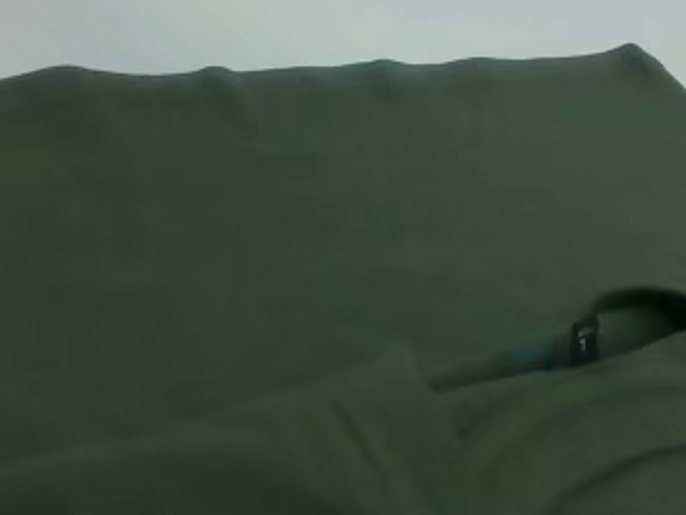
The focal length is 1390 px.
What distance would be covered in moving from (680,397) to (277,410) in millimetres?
136

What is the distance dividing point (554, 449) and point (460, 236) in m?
0.12

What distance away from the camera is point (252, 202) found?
47.7 centimetres

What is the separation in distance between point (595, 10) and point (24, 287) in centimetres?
45.2

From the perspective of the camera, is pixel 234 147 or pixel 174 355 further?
pixel 234 147

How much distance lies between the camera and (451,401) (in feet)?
1.33

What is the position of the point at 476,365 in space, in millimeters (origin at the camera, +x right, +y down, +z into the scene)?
(41, 33, 428)

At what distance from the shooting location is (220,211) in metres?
0.47

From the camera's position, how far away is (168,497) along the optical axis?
33.6 centimetres

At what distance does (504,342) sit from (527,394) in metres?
0.03

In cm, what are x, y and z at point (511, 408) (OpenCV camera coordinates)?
(4.9, 4.4, 41.2)

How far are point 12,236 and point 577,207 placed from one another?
0.23 metres

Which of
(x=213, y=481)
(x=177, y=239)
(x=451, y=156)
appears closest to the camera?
(x=213, y=481)

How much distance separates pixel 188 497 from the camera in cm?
33.8

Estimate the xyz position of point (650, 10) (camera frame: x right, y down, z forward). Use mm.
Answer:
(167, -135, 790)

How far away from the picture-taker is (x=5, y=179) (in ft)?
1.46

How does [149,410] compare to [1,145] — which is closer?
[149,410]

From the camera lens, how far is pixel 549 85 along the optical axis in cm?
64.9

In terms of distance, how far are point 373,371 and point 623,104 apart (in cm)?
29.1

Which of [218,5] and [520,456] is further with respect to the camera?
[218,5]

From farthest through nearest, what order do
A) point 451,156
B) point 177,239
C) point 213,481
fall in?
point 451,156, point 177,239, point 213,481

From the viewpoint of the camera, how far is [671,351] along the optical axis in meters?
0.46

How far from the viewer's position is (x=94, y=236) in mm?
431
